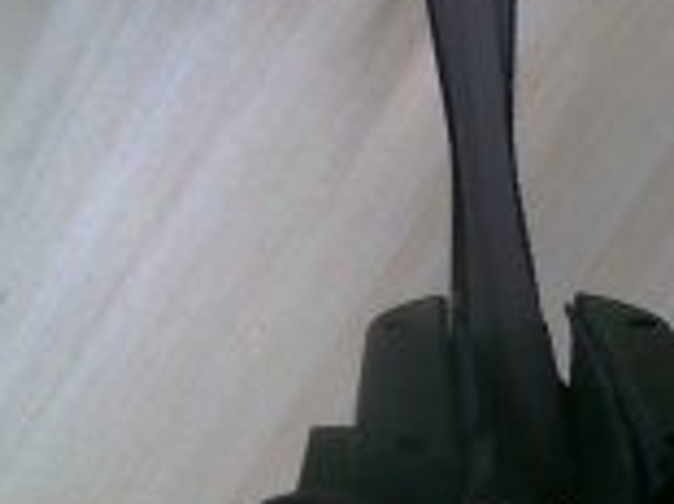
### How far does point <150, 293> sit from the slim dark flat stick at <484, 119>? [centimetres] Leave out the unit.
13.0

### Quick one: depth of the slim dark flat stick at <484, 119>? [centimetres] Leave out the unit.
8.9

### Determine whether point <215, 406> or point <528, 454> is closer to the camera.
point <528, 454>

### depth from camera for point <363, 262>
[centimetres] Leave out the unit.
20.7

